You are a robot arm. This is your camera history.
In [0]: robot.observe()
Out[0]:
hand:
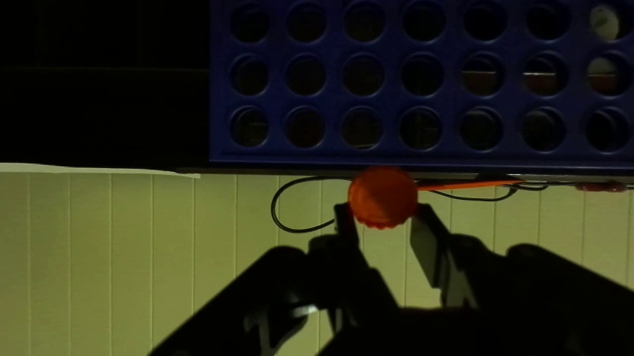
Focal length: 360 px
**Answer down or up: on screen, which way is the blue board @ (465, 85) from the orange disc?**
up

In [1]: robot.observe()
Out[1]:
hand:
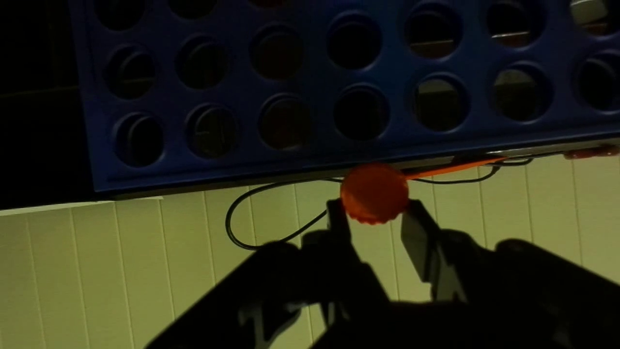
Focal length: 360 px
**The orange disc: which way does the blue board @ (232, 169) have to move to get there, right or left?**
right

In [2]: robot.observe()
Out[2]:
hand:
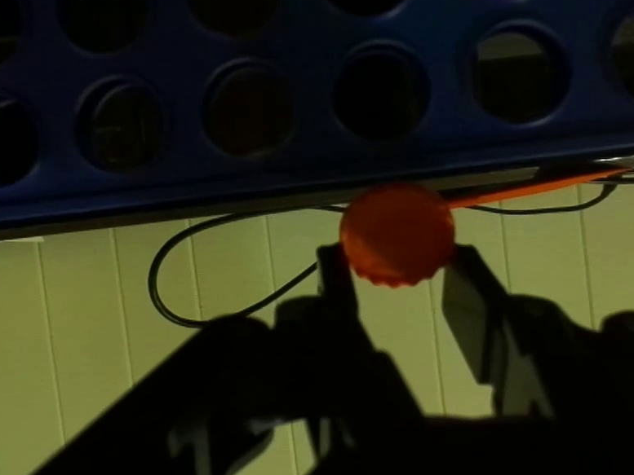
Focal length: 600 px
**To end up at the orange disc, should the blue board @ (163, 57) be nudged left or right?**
right

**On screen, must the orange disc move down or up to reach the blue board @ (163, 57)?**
up

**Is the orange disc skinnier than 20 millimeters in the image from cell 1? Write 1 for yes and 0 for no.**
0

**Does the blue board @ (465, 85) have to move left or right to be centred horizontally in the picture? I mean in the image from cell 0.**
left

